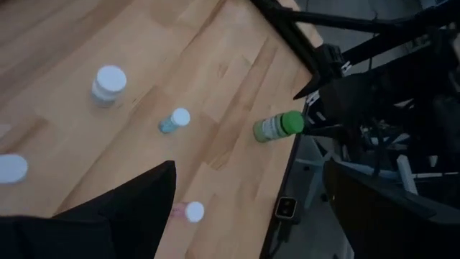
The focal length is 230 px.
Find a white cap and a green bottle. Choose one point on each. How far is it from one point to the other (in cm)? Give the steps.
White cap: pixel (195, 208), depth ≈ 31.6 cm
Green bottle: pixel (275, 128), depth ≈ 45.6 cm
Difference in the image plane ≈ 17.5 cm
Depth difference = 45.6 - 31.6 = 14.0 cm
Straight-line distance = √(difference in the image plane² + depth difference²) = √(17.5² + 14.0²) = 22.4 cm
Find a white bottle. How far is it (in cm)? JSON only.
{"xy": [109, 83], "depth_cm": 27.6}
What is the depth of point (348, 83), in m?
0.31
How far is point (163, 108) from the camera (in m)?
0.39
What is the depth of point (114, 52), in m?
0.35
